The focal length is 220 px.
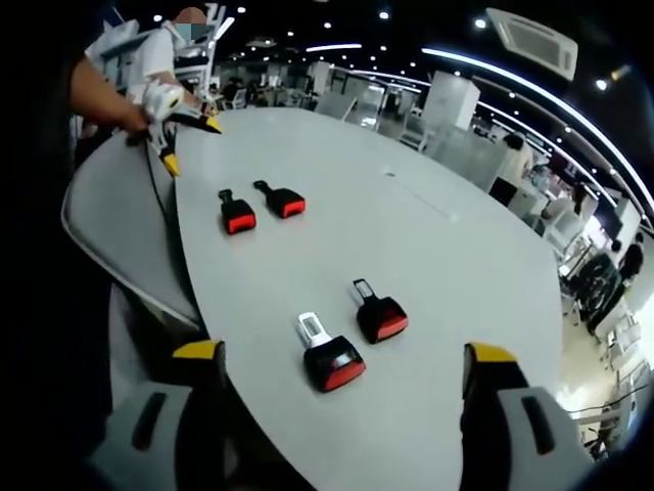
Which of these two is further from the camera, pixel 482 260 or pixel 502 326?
pixel 482 260

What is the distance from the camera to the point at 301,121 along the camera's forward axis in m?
1.18

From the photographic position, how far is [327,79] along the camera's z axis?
13.788ft

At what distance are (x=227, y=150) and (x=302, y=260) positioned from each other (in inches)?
21.65

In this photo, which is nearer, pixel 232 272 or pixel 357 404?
pixel 357 404

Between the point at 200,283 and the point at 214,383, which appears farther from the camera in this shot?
the point at 200,283

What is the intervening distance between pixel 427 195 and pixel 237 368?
64.2 cm

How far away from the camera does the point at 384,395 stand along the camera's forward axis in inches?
7.39

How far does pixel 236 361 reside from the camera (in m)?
0.18

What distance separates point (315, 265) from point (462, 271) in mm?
283

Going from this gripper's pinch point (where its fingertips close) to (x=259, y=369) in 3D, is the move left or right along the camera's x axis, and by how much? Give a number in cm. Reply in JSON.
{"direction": "left", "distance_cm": 8.0}

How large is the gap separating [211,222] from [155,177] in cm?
20.3

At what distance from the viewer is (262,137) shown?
2.489 feet

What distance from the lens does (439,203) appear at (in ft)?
1.94

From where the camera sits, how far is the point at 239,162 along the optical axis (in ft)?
1.77

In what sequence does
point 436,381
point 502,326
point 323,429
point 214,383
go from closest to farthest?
point 214,383
point 323,429
point 436,381
point 502,326

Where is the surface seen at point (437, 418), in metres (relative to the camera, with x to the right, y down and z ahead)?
(0.117, 0.189, 0.167)

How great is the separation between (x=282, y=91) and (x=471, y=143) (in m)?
4.61

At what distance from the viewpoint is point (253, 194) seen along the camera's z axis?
417 mm

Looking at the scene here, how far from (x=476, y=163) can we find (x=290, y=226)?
43.98 inches

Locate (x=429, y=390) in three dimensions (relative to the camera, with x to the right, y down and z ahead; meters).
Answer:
(0.111, 0.162, 0.195)

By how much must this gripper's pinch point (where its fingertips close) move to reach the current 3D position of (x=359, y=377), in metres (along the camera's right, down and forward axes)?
(0.022, 0.073, 0.075)

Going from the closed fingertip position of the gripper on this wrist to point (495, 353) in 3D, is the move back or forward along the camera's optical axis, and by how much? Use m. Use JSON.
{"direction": "back", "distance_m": 0.052}

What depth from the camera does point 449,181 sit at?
2.666ft

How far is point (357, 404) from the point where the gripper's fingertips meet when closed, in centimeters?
10.9

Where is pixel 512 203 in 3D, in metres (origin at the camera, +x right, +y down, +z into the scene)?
(2.337, -0.621, 2.070)

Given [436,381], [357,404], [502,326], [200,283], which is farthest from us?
[502,326]
